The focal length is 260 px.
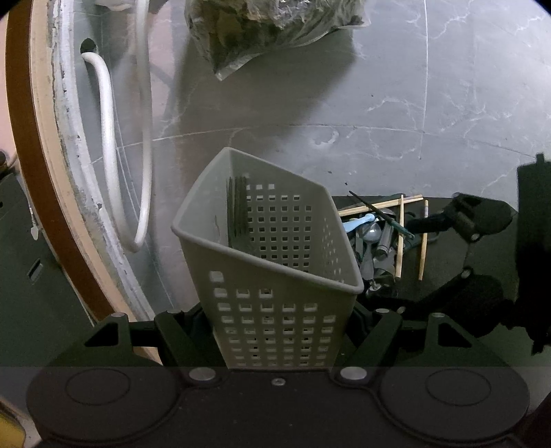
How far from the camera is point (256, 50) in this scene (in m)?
0.258

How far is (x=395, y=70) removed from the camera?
0.354 m

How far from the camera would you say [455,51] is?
12.21 inches

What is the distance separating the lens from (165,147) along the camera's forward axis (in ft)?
1.435

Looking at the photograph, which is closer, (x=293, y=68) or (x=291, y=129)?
(x=293, y=68)

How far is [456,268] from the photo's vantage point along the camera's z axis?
0.303 meters

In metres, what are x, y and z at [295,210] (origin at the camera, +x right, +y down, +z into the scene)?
(0.013, -0.020, 0.190)

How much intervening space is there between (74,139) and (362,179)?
1.770ft

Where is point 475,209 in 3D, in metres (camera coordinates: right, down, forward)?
(0.184, -0.026, 0.188)

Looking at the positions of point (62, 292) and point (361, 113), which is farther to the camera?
point (62, 292)

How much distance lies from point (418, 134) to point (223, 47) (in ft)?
1.262

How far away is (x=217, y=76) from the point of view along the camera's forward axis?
0.957 feet

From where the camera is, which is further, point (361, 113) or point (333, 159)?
point (333, 159)

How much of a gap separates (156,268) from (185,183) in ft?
0.858

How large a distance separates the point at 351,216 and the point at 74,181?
482 millimetres

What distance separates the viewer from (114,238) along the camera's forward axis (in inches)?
17.69

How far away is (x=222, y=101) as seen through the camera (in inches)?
15.55

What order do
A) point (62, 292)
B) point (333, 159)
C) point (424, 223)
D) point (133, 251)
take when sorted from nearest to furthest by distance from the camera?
point (424, 223), point (133, 251), point (333, 159), point (62, 292)

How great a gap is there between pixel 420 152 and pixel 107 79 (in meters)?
0.564

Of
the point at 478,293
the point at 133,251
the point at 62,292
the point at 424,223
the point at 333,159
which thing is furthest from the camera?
the point at 62,292

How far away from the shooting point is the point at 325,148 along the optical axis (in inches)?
17.55

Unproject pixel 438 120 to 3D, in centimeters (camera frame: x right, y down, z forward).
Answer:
(31.6, -22.9, 40.0)

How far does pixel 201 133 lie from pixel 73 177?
247 millimetres
